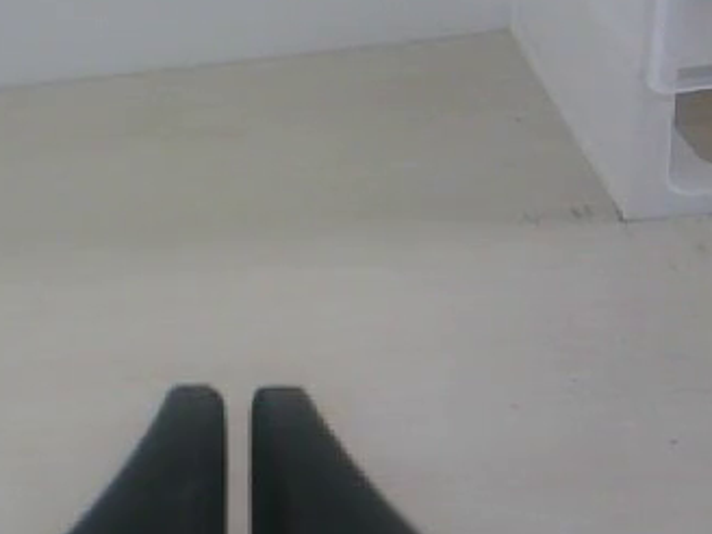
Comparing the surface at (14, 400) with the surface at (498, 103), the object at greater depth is the surface at (498, 103).
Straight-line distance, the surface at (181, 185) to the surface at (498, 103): 6.7 inches.
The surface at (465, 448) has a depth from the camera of 14.0 inches.
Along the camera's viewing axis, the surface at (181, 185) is 20.0 inches out.
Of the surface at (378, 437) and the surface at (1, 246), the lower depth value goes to the surface at (378, 437).
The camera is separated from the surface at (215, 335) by 16.1 inches.
